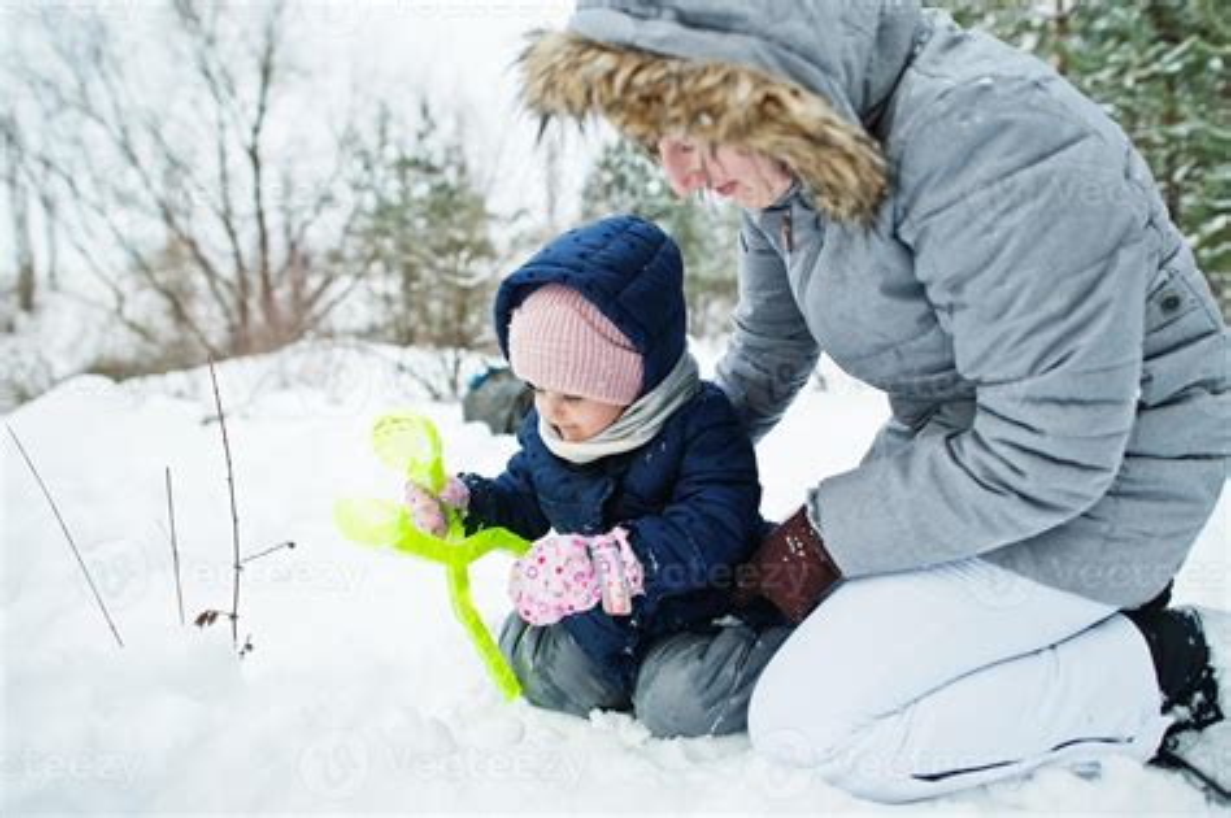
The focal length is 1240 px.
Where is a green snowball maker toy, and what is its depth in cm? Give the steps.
Location: (403, 536)
Edges: (375, 424), (518, 694)
Span in pixels = sqrt((518 - 375)^2 + (694 - 424)^2) = 306 px
Real span ≈ 35.1 cm
Depth = focal length * real span / span in pixels = 1240 * 35.1 / 306 = 142.2 cm
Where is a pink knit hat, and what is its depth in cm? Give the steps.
Location: (572, 349)
Edges: (515, 310), (640, 393)
Span in pixels = sqrt((640 - 515)^2 + (393 - 310)^2) = 150 px
Real span ≈ 16.5 cm
Depth = focal length * real span / span in pixels = 1240 * 16.5 / 150 = 136.4 cm
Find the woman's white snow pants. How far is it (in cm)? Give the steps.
Location: (957, 684)
Edges: (754, 694), (1154, 673)
Span in pixels = sqrt((1154 - 754)^2 + (694 - 673)^2) = 401 px
Real span ≈ 39.2 cm
Depth = focal length * real span / span in pixels = 1240 * 39.2 / 401 = 121.2 cm
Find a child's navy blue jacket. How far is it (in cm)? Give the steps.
Location: (647, 481)
Edges: (601, 222), (632, 679)
Span in pixels = sqrt((632 - 601)^2 + (679 - 222)^2) = 458 px
Real span ≈ 51.4 cm
Depth = focal length * real span / span in pixels = 1240 * 51.4 / 458 = 139.2 cm
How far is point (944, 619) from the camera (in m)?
1.21
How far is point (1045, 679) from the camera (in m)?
1.21
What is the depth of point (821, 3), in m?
1.06
